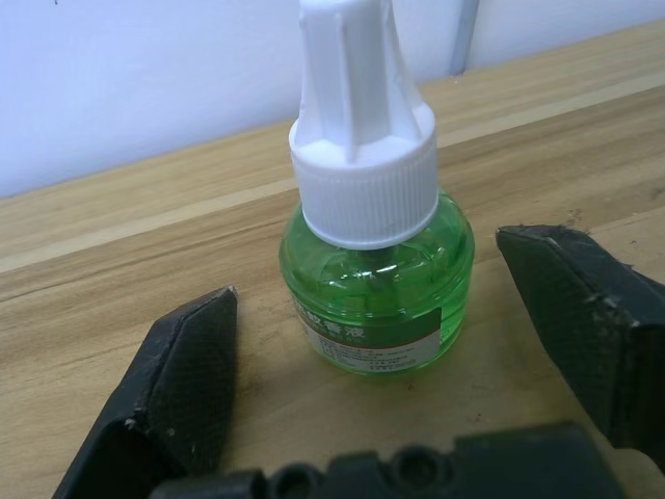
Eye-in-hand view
- distance camera the green bottle at 376,282
A rough figure will do.
- 8 cm
- please estimate depth for the surface at 528,297
A rough figure will do.
- 9 cm
- Let me know the depth of the surface at 227,417. A rough figure will do.
- 8 cm
- Estimate depth: the surface at 626,333. A rough figure will do.
- 6 cm
- What depth would a depth sensor at the camera report for the surface at 413,265? A rough figure will do.
- 8 cm
- Work out how far the surface at 347,172 is from the green bottle at 376,282. A rough figure will do.
- 3 cm
- Given 15 cm, is the surface at 347,172 nearer the camera than that?
- yep
- The surface at 620,215 — depth? A rough figure will do.
- 13 cm
